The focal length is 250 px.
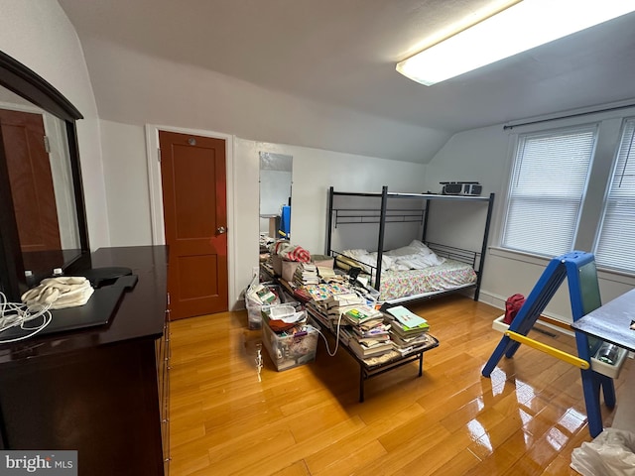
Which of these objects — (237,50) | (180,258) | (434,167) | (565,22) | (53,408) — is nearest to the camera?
(53,408)

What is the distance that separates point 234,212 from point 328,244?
130 cm

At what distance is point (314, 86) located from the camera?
2.20 m

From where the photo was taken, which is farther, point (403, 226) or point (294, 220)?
point (403, 226)

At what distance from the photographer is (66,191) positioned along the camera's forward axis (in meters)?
1.47

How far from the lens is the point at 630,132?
234 cm

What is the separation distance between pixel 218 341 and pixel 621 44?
3583 millimetres

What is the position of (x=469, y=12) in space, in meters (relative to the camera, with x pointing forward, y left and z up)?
(1.32, -0.79, 1.17)

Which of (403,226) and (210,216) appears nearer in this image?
(210,216)

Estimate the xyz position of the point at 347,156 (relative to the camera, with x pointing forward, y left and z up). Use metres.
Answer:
(3.42, -0.41, 1.10)

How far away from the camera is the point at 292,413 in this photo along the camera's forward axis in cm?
163

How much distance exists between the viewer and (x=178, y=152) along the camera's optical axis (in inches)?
97.7

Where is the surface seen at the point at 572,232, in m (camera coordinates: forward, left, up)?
(2.71, -2.72, 0.06)

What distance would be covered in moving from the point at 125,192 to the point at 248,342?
1.80 meters

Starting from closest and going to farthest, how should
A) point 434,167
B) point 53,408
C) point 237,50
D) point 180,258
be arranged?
1. point 53,408
2. point 237,50
3. point 180,258
4. point 434,167

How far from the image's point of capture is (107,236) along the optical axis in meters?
2.31

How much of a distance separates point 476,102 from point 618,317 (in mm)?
2137

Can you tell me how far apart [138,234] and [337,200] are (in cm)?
231

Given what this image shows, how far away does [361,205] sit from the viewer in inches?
145

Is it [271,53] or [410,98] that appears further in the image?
[410,98]

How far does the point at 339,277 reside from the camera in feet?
8.77

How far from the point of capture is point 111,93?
2006 millimetres

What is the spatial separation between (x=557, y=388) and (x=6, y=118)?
3479 mm
